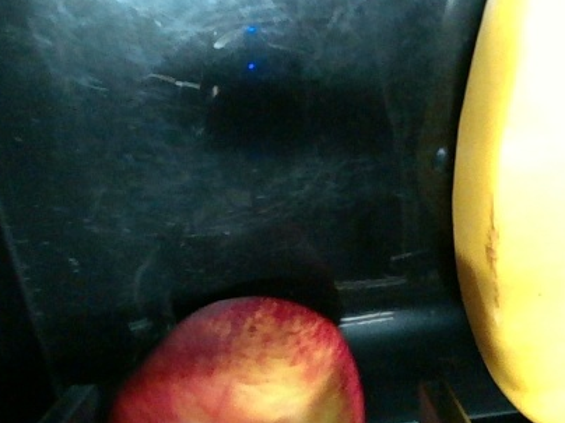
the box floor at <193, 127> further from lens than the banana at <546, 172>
yes
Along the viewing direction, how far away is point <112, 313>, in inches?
approximately 7.8 in
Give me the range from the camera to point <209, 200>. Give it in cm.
approximately 18.3 cm
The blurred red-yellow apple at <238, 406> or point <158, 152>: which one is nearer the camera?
the blurred red-yellow apple at <238, 406>
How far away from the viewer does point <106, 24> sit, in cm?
approximately 16.2 cm
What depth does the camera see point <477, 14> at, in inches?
approximately 6.5 in
